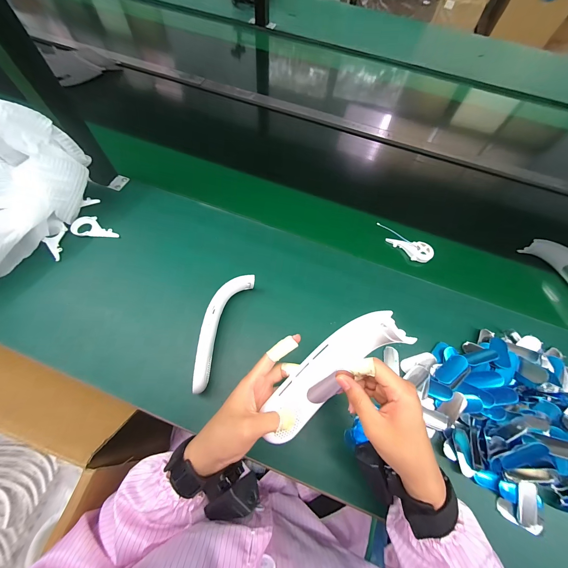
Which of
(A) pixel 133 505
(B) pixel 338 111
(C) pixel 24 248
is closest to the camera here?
(A) pixel 133 505

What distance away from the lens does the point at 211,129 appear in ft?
5.624

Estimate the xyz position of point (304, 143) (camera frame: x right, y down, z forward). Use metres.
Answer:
(0.095, -0.646, 1.150)

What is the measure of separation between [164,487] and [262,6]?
130.4 cm

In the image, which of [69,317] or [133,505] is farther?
[69,317]

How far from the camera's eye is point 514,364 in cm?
40.5

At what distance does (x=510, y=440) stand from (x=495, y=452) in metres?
0.026

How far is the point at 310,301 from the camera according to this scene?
473mm

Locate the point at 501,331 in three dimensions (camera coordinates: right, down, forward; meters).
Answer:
(0.391, 0.084, 0.450)

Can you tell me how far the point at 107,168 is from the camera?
539mm

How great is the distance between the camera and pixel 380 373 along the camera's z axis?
0.249 m

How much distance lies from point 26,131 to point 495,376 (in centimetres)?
83.1

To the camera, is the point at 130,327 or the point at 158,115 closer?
the point at 130,327

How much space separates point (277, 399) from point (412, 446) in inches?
5.52

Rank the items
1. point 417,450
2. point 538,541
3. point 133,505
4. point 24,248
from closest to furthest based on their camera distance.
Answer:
point 417,450 → point 133,505 → point 538,541 → point 24,248

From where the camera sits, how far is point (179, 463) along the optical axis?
256mm

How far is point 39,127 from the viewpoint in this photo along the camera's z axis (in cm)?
41.6

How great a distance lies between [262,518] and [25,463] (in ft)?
1.943

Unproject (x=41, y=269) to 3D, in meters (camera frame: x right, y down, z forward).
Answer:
(-0.441, -0.027, 0.457)

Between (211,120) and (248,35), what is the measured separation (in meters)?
0.807

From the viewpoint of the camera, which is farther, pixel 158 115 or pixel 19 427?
pixel 158 115

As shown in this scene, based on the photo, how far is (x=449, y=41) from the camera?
1795 millimetres

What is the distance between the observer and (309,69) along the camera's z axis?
1.328m
